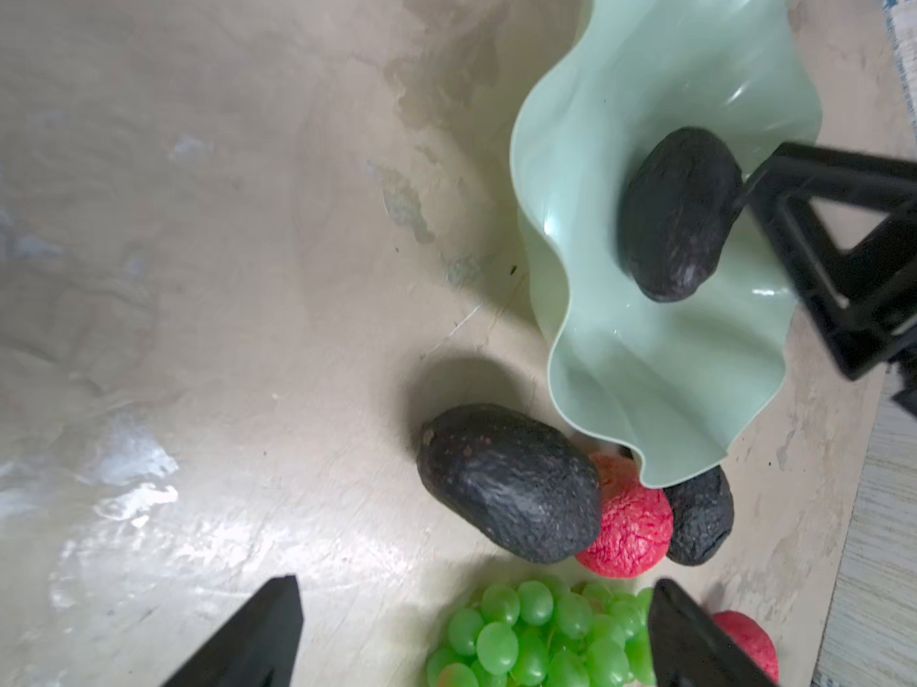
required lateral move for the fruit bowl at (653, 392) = right
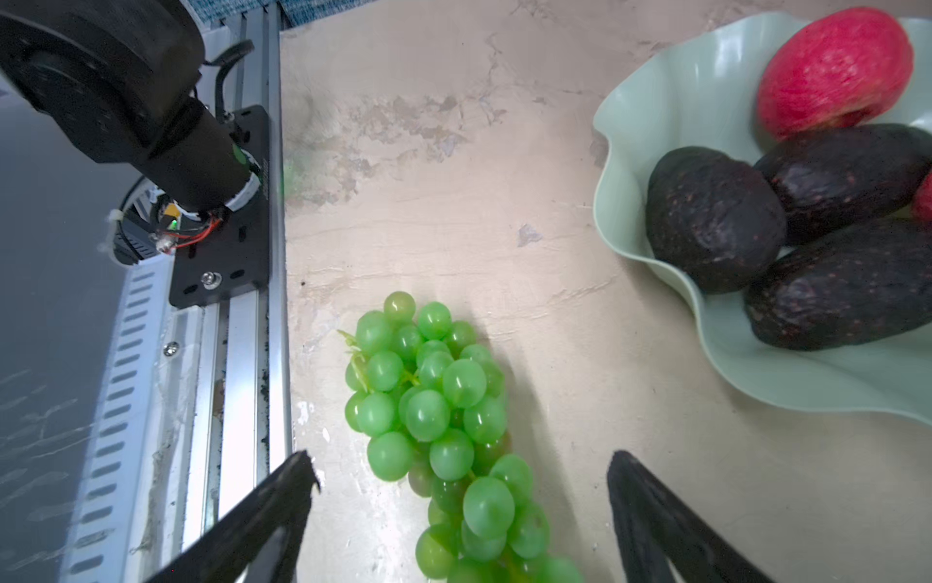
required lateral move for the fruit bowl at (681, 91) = right
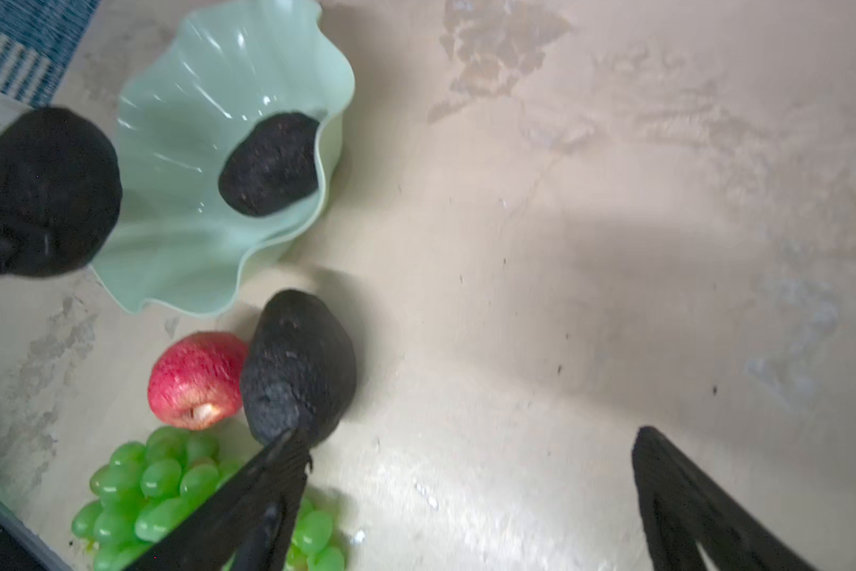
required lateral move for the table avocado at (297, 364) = left
